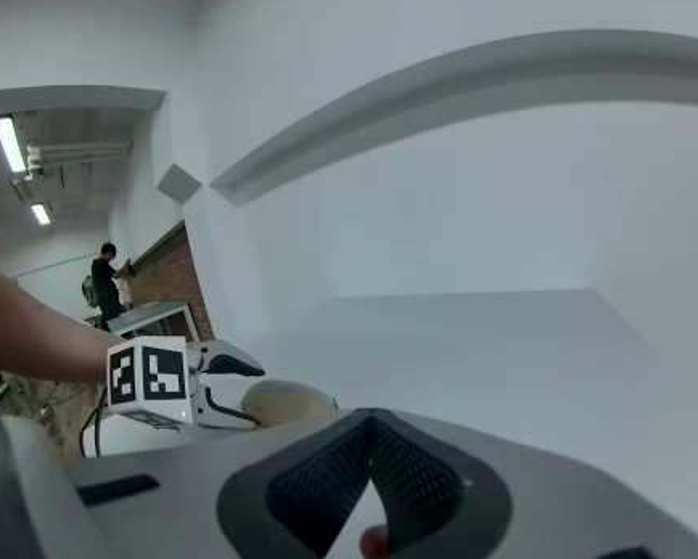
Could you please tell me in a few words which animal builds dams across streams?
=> The beaver.
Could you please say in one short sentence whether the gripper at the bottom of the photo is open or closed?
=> The gripper appears closed, with its fingertips touching.
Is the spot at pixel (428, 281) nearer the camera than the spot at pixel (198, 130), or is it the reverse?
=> spot at pixel (428, 281)
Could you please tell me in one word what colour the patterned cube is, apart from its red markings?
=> White, though its markings are black rather than red.
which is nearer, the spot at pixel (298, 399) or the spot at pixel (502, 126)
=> spot at pixel (298, 399)
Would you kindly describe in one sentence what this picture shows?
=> A dark-tipped gripper is seen from its own camera in front of a plain white surface, with an arm and another device bearing a cube of black-and-white markers to the left, and a person standing in the background.
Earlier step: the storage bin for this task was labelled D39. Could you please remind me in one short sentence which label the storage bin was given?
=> The storage bin was labelled D39.
